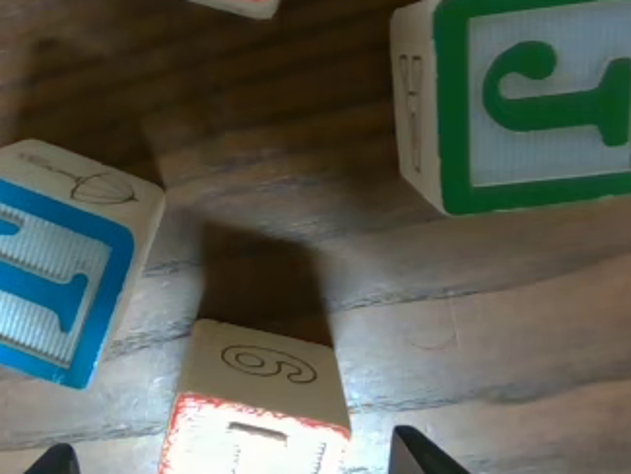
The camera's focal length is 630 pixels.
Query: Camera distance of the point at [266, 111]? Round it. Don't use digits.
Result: Five inches
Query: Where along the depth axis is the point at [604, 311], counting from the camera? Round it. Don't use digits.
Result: Five inches
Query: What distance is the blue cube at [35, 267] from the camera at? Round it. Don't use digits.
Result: Four inches
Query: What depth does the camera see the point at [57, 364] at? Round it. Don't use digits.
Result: Four inches
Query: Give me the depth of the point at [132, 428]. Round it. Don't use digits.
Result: Five inches
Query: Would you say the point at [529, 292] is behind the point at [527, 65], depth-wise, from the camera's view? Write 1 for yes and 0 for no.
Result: 1
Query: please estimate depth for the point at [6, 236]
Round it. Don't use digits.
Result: Four inches
